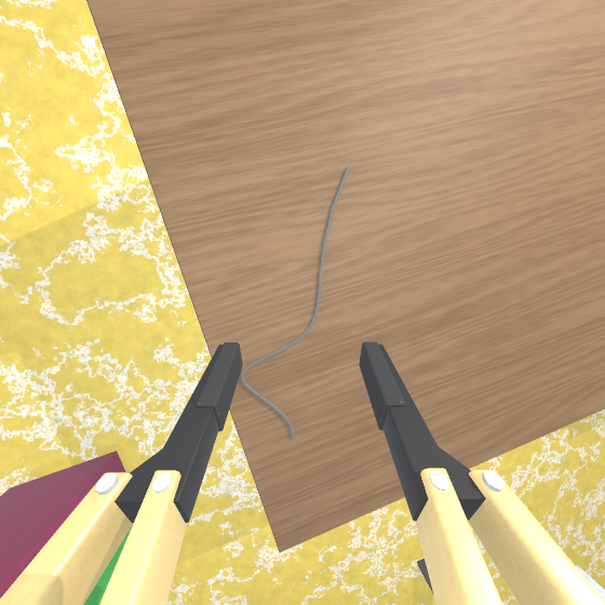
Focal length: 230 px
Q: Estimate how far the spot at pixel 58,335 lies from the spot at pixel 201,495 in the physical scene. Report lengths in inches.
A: 44.6 in
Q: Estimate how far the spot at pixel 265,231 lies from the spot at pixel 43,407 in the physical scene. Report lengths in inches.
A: 62.9 in
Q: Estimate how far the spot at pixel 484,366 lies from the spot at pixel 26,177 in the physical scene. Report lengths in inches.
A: 72.0 in
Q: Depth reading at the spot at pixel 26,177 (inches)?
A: 41.4 in
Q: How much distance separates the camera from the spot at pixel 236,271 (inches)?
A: 13.2 in
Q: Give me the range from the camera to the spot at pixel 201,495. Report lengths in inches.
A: 52.1 in
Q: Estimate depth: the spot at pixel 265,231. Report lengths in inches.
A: 13.3 in
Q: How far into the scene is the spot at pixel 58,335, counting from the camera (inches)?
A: 44.6 in
